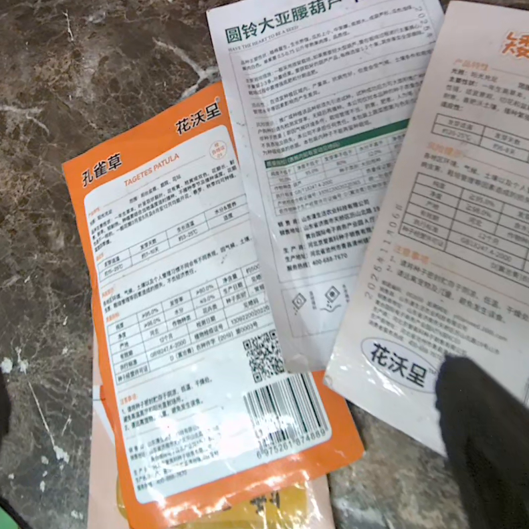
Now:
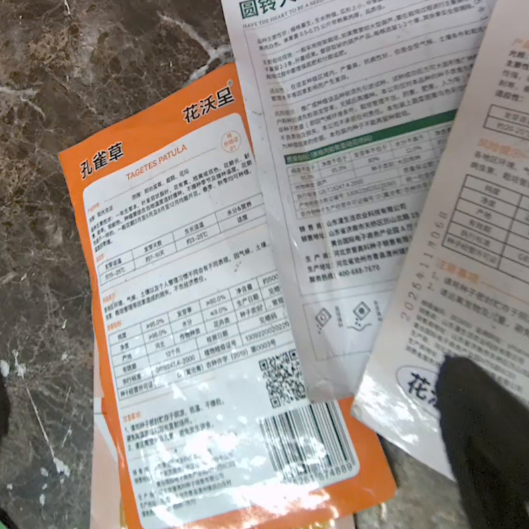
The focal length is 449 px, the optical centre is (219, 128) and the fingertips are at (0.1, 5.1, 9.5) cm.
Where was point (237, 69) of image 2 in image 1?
[223, 87]
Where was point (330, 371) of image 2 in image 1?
[305, 347]
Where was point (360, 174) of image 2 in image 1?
[329, 175]
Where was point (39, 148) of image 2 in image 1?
[42, 161]
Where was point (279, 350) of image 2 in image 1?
[261, 331]
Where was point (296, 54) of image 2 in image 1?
[274, 73]
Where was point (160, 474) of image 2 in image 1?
[154, 450]
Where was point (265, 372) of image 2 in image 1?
[249, 351]
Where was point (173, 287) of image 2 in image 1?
[166, 280]
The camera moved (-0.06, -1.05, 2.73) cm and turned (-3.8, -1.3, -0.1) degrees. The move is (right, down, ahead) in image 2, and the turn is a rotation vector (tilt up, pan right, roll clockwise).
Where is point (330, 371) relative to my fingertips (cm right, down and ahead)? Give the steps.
Same point in image 1: (305, 347)
Lens distortion: small
Corrected for the turn = (305, 347) rotated by (3.8, 1.3, 0.1) degrees = (313, 312)
Parallax in y = 312 - 371 = -59 px
Pixels from centre = 312 - 128 = 184 px
Depth = (focal length * move down - pixels from centre * move ahead) / parallax = (449 * (-1.05) - 184 * 2.73) / (-59) = (-471.45 - 502.32) / (-59) = -973.77 / (-59) = 16.5 cm
Right of the camera ≈ 4.1 cm
Down from the camera ≈ 8.3 cm
Offset = (right, down, depth) - fingertips = (4.1, 8.3, 16.5) - (0.1, 5.1, 9.5) = (4.0, 3.2, 7.0) cm
Between the fingers? no
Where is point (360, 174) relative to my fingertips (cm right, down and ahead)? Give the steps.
Same point in image 1: (329, 175)
Lens distortion: small
Corrected for the turn = (329, 175) rotated by (3.8, 1.3, 0.1) degrees = (339, 145)
Parallax in y = 145 - 174 = -29 px
Pixels from centre = 145 - 128 = 17 px
Depth = (focal length * move down - pixels from centre * move ahead) / parallax = (449 * (-1.05) - 17 * 2.73) / (-29) = (-471.45 - 46.41) / (-29) = -517.86 / (-29) = 17.9 cm
Right of the camera = (x - centre x) * depth / focal length = (360 - 219) * 17.9 / 449 = 5.6 cm
Down from the camera = (y - centre y) * depth / focal length = (174 - 128) * 17.9 / 449 = 1.8 cm
Offset = (right, down, depth) - fingertips = (5.6, 1.8, 17.9) - (0.1, 5.1, 9.5) = (5.5, -3.3, 8.4) cm
Between the fingers? no
